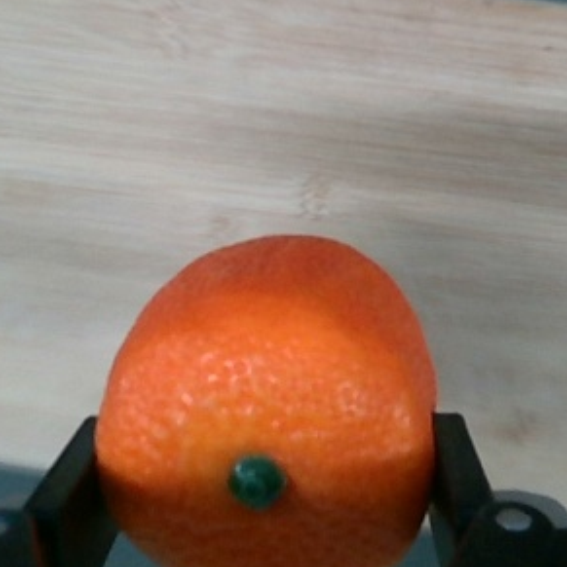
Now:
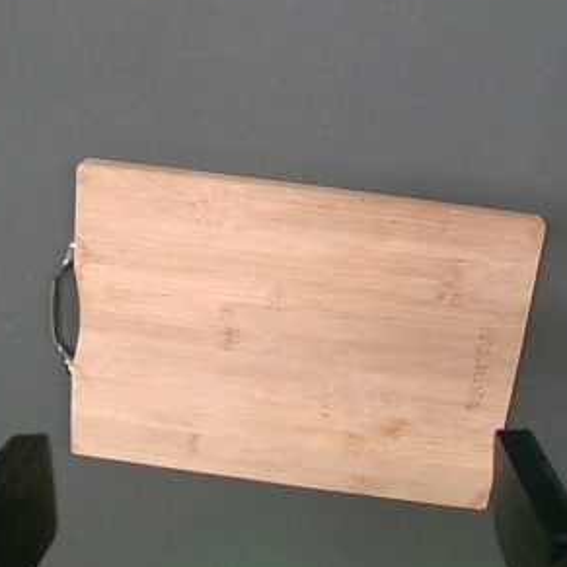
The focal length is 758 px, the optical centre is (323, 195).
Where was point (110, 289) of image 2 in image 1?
[9, 182]
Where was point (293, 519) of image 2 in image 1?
hidden
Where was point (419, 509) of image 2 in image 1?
hidden
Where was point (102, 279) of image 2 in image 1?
out of view
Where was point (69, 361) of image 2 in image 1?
out of view
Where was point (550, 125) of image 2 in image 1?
out of view
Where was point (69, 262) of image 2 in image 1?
out of view
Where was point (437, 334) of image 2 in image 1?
out of view
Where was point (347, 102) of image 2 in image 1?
out of view
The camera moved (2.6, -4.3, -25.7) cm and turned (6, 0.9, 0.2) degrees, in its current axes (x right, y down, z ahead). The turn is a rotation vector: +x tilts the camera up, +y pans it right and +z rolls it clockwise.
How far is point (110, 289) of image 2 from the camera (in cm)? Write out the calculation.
Same point in image 1: (9, 182)
Lens distortion: small
Corrected for the turn = (9, 182) rotated by (-6, -0.9, -0.2) degrees = (-6, 263)
Disparity in x = -6 - 110 = -116 px
Pixels from centre = -6 - 323 = -329 px
Depth = (focal length · move right - pixels from centre · move ahead) / disparity = (758 · 2.6 - (-329) · (-25.7)) / (-116) = (1970.8 - 8455.3) / (-116) = -6484.5 / (-116) = 55.9 cm
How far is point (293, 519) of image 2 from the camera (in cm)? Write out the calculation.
Same point in image 1: hidden, so can't triangulate
Estimated depth ≈ 61.1 cm
